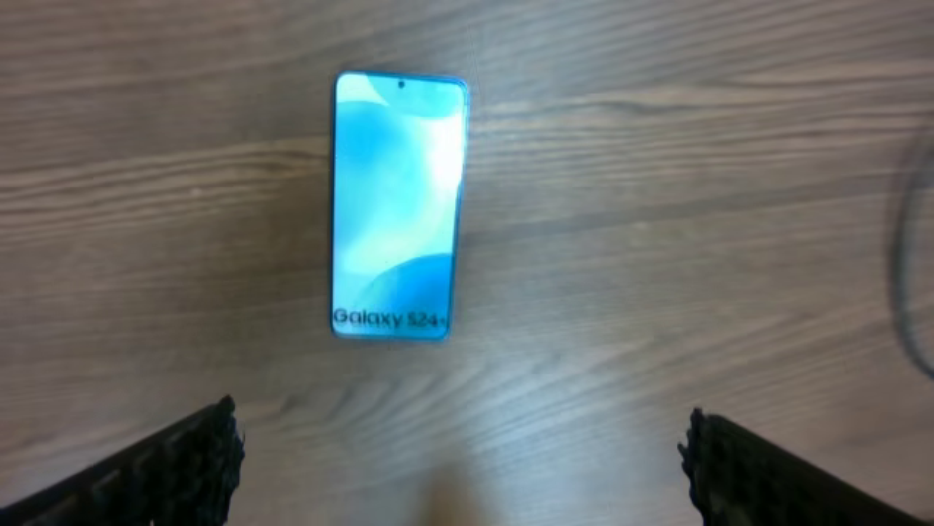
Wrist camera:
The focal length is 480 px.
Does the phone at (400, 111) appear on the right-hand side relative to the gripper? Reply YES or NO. NO.
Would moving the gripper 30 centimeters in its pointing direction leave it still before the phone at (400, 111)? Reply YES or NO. NO.
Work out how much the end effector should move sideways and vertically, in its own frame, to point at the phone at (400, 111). Left: 3.8 centimeters, up: 3.2 centimeters.
